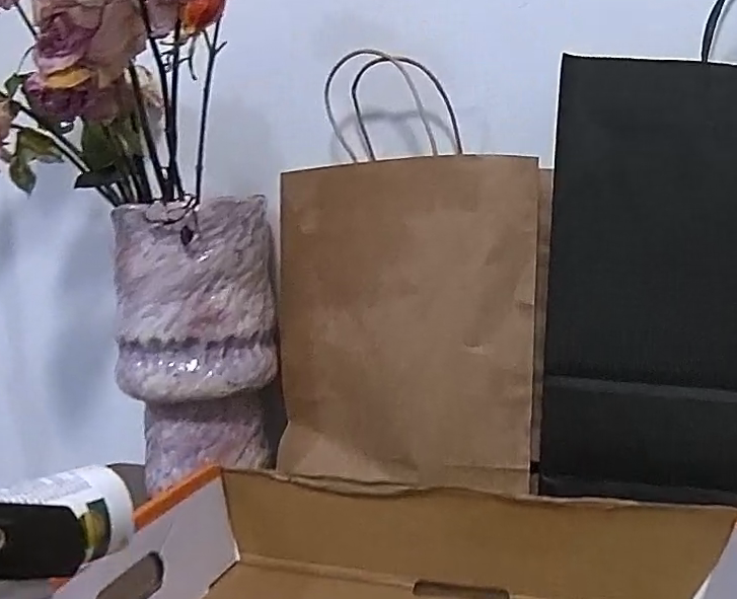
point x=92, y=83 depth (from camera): 18.2 inches
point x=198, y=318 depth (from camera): 21.3 inches
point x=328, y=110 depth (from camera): 23.9 inches
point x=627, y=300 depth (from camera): 16.8 inches
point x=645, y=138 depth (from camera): 16.4 inches
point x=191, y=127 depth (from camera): 25.9 inches
